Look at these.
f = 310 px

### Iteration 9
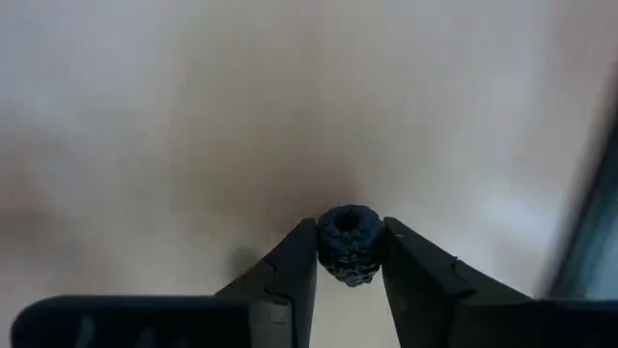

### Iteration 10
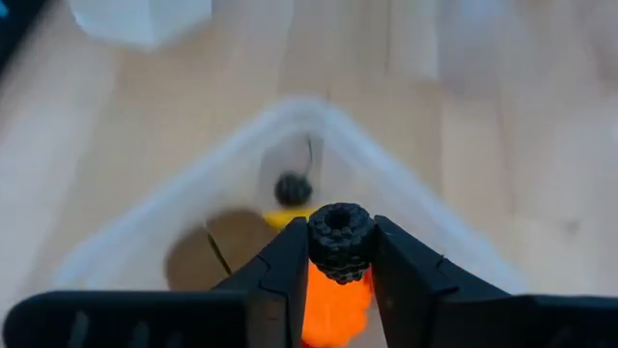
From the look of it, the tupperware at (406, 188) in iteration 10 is 22.4 cm from the camera.
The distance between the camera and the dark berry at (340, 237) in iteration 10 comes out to 9.2 cm.
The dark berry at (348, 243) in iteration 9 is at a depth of 9.4 cm.
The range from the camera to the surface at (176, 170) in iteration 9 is 9.1 cm.
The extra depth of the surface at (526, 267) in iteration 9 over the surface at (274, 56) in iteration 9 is 5.5 cm.
